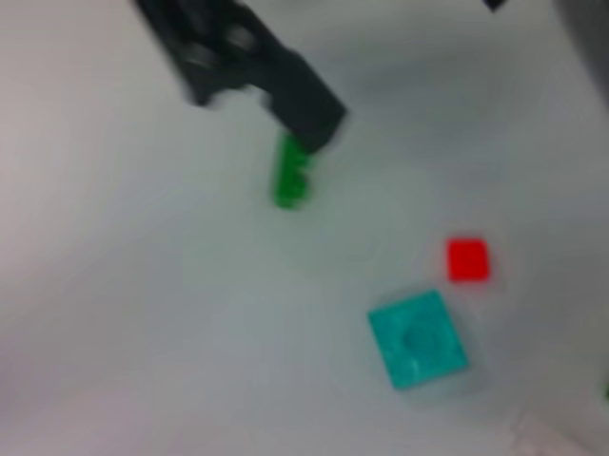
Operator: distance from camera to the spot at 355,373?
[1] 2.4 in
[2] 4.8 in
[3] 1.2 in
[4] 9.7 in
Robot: 4
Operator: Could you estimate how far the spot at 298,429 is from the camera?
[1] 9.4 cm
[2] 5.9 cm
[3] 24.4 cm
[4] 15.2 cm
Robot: 3
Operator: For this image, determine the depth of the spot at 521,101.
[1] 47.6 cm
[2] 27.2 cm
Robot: 2
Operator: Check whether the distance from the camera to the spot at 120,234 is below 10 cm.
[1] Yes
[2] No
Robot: 2
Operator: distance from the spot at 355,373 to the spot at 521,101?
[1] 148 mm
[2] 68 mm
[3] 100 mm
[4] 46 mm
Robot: 1
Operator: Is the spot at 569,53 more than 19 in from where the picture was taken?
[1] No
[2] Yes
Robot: 1
